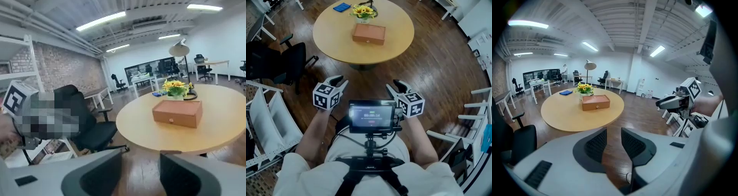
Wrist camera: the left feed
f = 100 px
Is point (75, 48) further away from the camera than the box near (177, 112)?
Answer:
yes
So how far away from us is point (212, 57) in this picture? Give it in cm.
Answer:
approximately 308 cm
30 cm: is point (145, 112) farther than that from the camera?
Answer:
yes
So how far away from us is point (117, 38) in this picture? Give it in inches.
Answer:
approximately 168 in
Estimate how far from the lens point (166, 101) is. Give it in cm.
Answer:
approximately 57 cm
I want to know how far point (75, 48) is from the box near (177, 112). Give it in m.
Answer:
approximately 3.96 m
